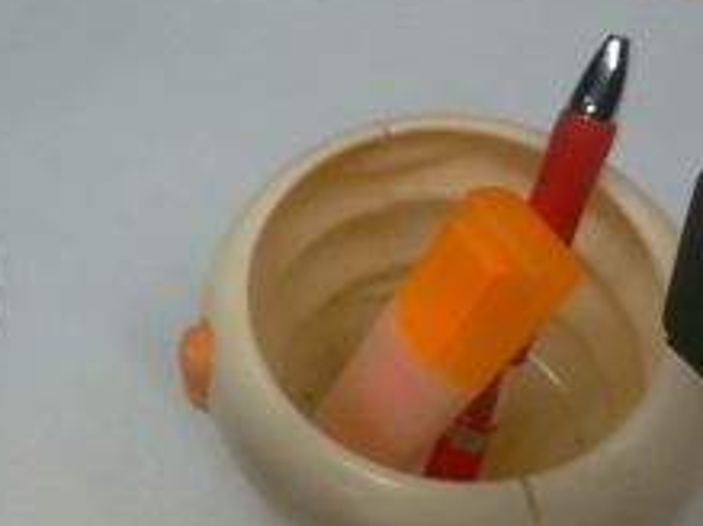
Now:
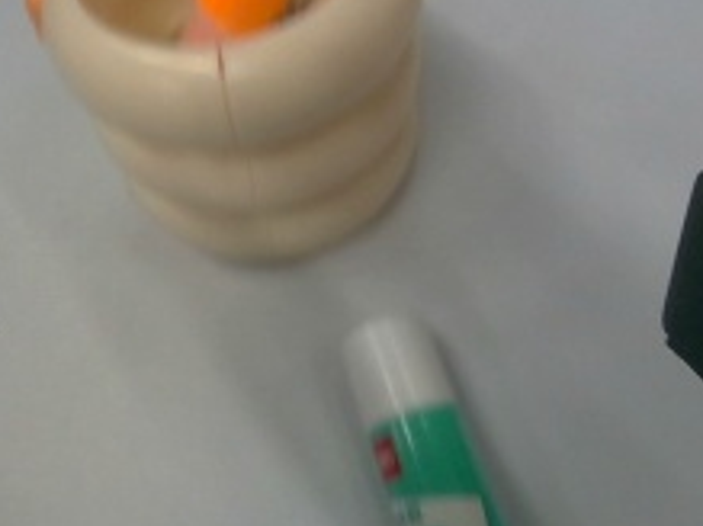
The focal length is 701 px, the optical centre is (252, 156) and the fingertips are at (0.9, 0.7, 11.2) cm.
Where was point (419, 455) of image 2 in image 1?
out of view
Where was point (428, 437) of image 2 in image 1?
out of view
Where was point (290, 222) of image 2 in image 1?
out of view
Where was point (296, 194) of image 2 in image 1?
out of view
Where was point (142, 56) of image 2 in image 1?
[378, 477]
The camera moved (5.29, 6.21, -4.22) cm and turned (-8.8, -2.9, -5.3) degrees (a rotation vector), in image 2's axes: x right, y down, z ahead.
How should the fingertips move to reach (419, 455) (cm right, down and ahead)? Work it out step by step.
Match in image 1: out of view, so can't triangulate
Depth ~ 17.1 cm
Right of the camera = (x - centre x) * depth / focal length = (419 - 252) * 17.1 / 701 = 4.1 cm
Down from the camera = (y - centre y) * depth / focal length = (455 - 156) * 17.1 / 701 = 7.3 cm
Offset = (right, down, depth) - fingertips = (4.1, 7.3, 17.1) - (0.9, 0.7, 11.2) = (3.2, 6.6, 5.9) cm
Between the fingers? no
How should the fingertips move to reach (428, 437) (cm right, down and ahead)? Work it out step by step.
Match in image 1: out of view, so can't triangulate
Depth ~ 17.3 cm
Right of the camera = (x - centre x) * depth / focal length = (428 - 252) * 17.3 / 701 = 4.3 cm
Down from the camera = (y - centre y) * depth / focal length = (437 - 156) * 17.3 / 701 = 6.9 cm
Offset = (right, down, depth) - fingertips = (4.3, 6.9, 17.3) - (0.9, 0.7, 11.2) = (3.4, 6.2, 6.1) cm
Between the fingers? no
